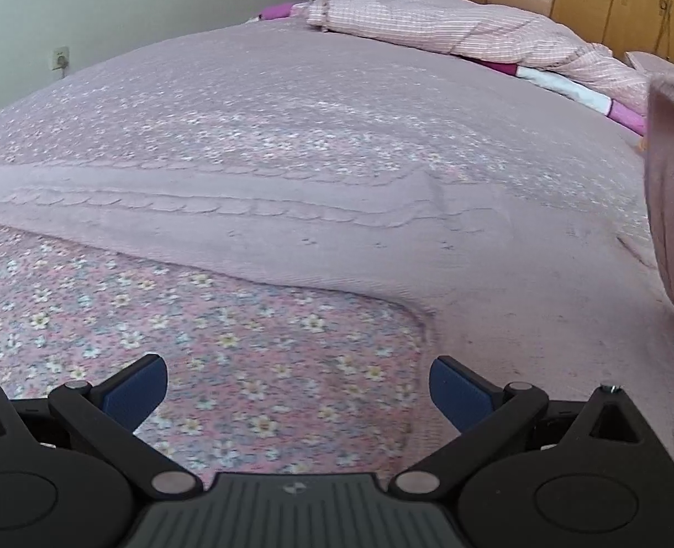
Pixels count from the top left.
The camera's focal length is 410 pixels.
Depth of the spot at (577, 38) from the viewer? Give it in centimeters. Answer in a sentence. I'd estimate 84.7 centimetres.
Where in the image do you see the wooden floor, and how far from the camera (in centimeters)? I don't see a wooden floor.
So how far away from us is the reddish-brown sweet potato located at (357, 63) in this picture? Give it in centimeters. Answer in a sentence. No reddish-brown sweet potato in view, so I can't say.
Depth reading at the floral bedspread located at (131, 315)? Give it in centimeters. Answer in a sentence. I'd estimate 20.1 centimetres.
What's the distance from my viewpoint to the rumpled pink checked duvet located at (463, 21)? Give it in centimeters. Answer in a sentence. The depth is 84.6 centimetres.
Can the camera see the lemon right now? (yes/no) No.
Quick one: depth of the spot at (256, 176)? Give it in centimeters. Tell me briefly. Depth: 32.0 centimetres.
